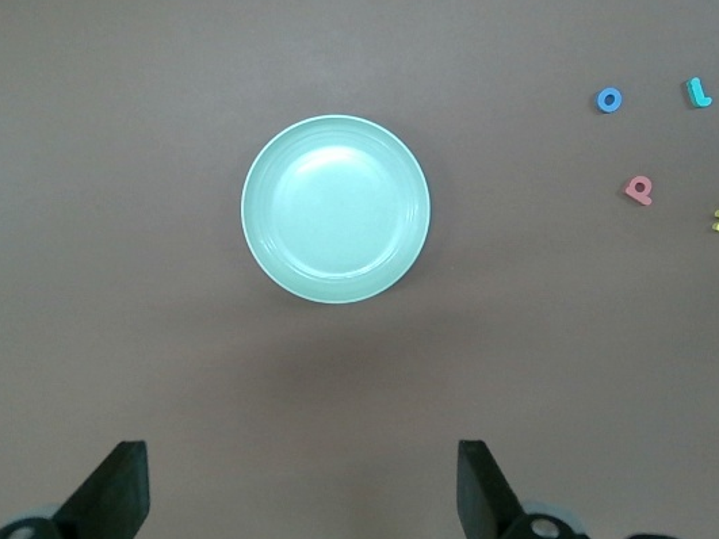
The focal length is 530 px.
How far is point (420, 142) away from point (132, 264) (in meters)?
0.34

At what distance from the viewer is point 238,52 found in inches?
21.03

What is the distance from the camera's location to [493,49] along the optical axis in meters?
0.55

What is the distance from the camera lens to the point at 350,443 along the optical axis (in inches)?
24.57

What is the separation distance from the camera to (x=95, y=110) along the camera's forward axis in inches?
21.22

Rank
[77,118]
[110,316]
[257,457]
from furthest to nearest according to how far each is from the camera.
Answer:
1. [257,457]
2. [110,316]
3. [77,118]

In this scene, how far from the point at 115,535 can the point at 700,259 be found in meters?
0.65

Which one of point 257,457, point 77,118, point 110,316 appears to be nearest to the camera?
point 77,118

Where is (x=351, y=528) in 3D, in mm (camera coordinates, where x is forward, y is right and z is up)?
(646, -11, -316)

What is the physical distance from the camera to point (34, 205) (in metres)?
0.56

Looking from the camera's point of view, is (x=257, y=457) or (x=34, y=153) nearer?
(x=34, y=153)

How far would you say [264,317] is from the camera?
0.59 metres

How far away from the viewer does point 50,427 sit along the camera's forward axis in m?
0.61

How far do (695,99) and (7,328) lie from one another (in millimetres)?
797

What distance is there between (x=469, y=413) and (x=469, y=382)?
1.51 inches

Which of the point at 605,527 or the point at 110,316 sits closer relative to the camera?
the point at 110,316

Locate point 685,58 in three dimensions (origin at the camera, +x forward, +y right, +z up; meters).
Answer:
(0.555, 0.343, 0.222)

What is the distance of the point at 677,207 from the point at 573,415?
262 mm

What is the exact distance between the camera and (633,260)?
1.954ft

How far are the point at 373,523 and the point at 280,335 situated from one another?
0.858 ft

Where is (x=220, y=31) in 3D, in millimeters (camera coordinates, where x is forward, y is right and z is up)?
(529, -145, 247)

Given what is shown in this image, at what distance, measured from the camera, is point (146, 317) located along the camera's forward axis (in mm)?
586

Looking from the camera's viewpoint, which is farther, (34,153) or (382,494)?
(382,494)
